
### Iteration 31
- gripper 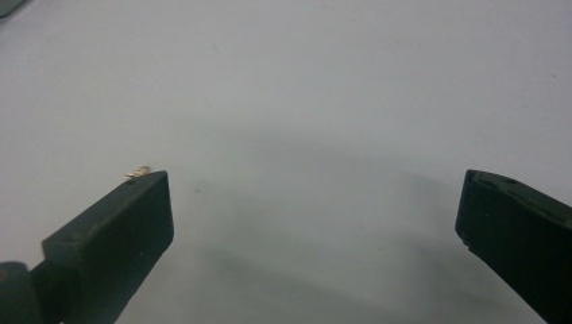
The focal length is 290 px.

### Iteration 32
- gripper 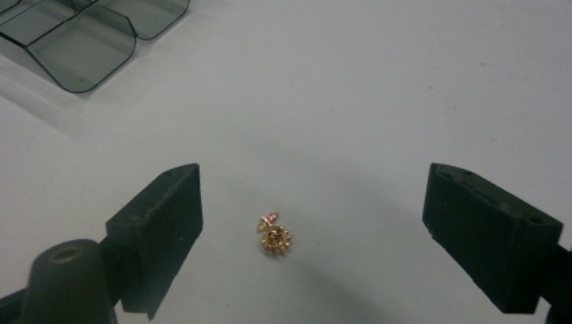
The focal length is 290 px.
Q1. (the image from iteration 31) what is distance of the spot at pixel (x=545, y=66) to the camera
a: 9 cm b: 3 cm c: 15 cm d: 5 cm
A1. c

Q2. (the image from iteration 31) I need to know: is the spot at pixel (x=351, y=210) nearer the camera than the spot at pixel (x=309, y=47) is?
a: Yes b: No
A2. a

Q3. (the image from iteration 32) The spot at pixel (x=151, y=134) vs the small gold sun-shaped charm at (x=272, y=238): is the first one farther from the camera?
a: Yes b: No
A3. a

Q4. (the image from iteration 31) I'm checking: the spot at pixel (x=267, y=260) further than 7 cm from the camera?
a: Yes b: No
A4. a

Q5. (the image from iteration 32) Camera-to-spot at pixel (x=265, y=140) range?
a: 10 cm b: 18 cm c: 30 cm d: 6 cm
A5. b

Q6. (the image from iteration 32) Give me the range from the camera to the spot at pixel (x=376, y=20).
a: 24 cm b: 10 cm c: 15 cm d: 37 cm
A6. a

